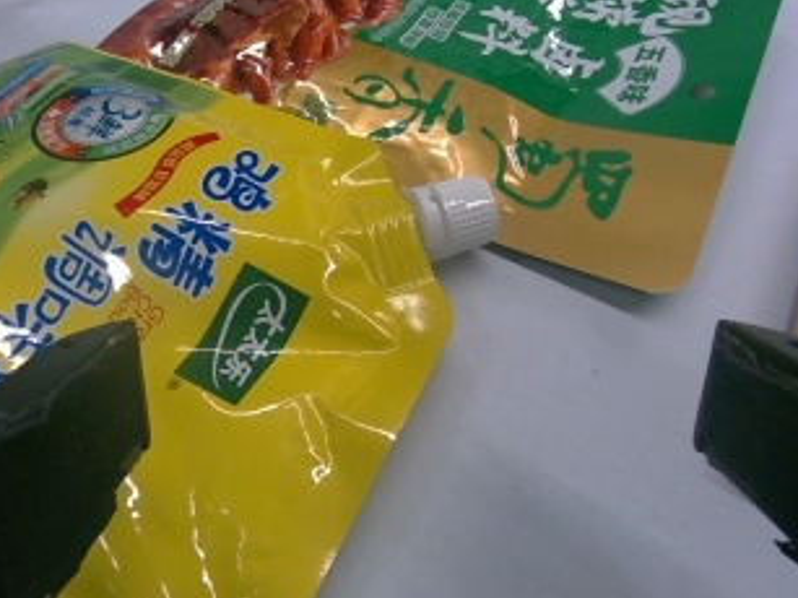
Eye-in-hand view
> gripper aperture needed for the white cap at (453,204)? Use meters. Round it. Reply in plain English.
Probably around 0.02 metres.
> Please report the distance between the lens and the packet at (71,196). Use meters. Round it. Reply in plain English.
Roughly 0.15 metres from the viewpoint.
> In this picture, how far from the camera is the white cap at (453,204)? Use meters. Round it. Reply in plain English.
About 0.15 metres from the camera.
